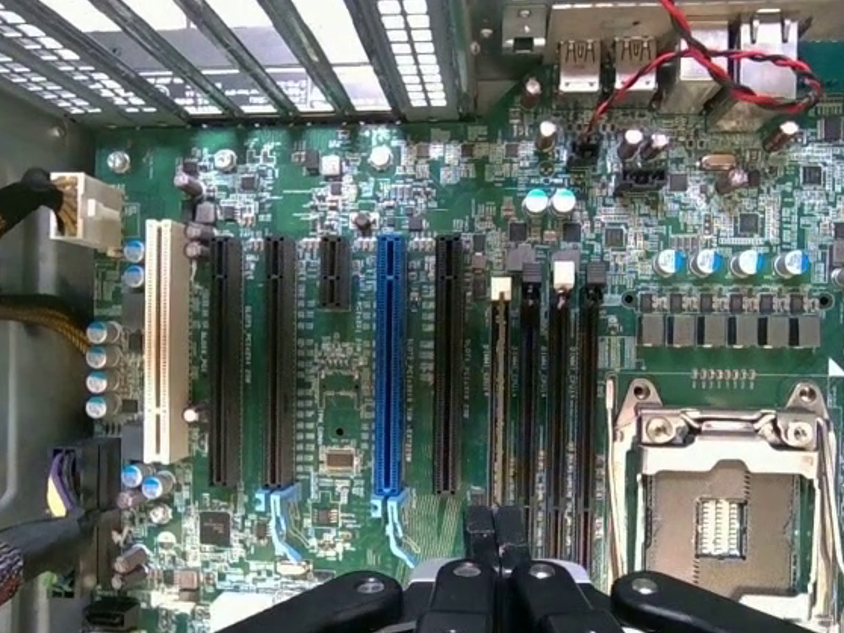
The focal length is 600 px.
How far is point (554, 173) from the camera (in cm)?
20.9
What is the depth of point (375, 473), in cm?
20.6
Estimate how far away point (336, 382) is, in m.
0.217
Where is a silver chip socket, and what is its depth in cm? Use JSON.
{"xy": [725, 517], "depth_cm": 20.4}
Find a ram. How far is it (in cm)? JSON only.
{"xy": [501, 396], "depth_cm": 20.8}
